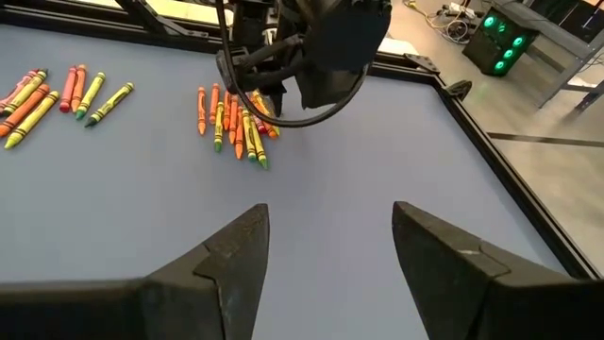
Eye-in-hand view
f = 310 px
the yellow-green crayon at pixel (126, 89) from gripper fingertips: 37.8 centimeters.
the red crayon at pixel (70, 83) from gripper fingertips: 40.6 centimeters.
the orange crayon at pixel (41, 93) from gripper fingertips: 40.3 centimeters.
